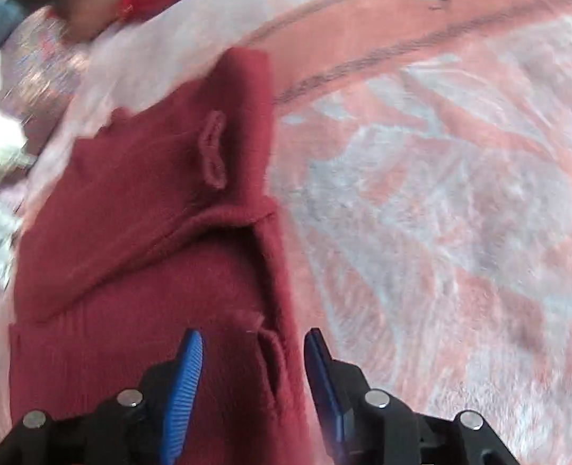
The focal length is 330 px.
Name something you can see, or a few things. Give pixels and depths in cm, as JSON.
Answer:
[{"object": "sweater", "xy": [166, 240], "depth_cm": 24.7}]

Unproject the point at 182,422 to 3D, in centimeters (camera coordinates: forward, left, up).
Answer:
(7.5, 2.7, -5.2)

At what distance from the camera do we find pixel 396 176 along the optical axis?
197mm

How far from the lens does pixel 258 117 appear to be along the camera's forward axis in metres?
0.235

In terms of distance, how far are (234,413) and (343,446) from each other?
138mm

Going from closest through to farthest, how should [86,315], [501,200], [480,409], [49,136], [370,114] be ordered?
[480,409], [501,200], [370,114], [86,315], [49,136]

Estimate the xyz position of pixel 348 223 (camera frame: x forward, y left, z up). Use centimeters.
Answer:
(20.2, -3.9, 0.6)

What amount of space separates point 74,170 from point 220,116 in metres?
0.298

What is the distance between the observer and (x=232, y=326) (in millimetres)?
203

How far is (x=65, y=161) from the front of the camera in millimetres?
460

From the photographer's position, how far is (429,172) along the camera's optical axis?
0.618 feet

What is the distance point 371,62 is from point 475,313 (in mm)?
198

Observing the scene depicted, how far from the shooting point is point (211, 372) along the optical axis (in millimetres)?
197

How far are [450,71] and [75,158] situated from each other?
48.2 centimetres

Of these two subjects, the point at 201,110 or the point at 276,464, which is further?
the point at 201,110

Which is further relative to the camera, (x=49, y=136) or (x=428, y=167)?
(x=49, y=136)

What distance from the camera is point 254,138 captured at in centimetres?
22.9

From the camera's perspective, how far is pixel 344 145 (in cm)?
21.9
